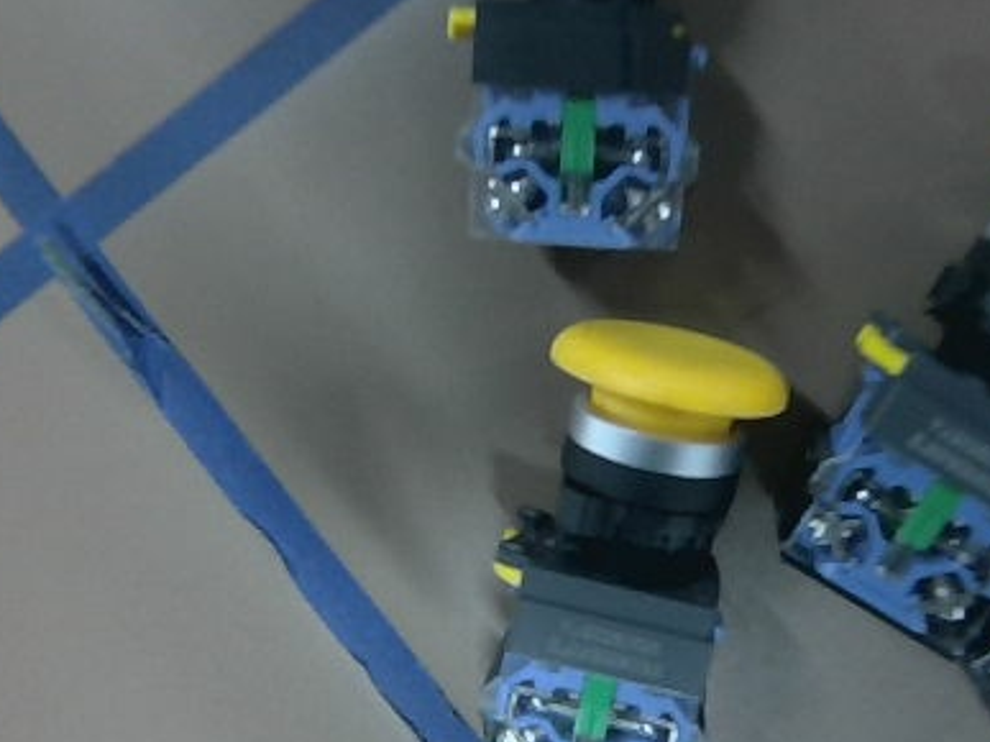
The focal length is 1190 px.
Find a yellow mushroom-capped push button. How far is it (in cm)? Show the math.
Position in the image: (658, 379)
Edge pixels: (550, 353), (781, 410)
Size in pixels = √((781 − 550)² + (410 − 353)²) = 238 px
Actual size ≈ 3.7 cm
Depth = focal length × actual size ÷ size in pixels = 1190 × 3.7 ÷ 238 = 18.5 cm
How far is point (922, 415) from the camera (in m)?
0.181
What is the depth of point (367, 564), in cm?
22.1
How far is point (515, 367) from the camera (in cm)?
21.4
